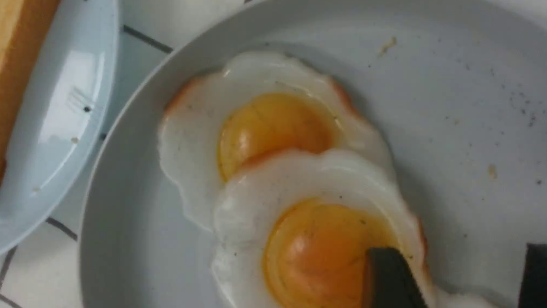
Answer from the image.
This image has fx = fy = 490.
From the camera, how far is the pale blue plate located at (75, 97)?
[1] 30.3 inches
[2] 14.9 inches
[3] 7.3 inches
3
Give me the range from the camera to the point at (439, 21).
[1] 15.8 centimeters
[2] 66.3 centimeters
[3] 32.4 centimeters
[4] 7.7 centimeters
1
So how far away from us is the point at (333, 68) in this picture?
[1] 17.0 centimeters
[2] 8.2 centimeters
1
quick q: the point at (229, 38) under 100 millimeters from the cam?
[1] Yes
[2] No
2
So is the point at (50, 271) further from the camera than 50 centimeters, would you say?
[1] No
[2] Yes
1
